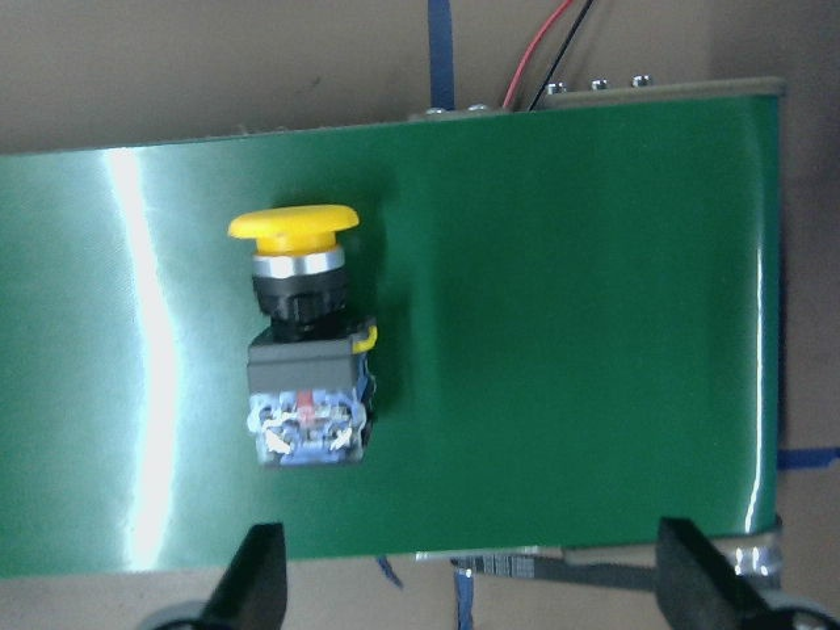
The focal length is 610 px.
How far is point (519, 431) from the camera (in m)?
0.21
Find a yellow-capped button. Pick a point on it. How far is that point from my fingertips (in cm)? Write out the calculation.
Where the fingertips would meet: at (467, 534), depth ≈ 16.0 cm
Yellow-capped button: at (293, 230), depth ≈ 18.6 cm
Forward = object depth − fingertip depth = 18.6 − 16.0 = 2.6 cm
Right of the fingertips ≈ -5.1 cm
Down from the fingertips ≈ -8.3 cm
Straight-line distance = √(forward² + right² + down²) = √(2.6² + (-5.1)² + (-8.3)²) = 10.1 cm
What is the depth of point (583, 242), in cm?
20.3
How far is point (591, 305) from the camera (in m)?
0.21
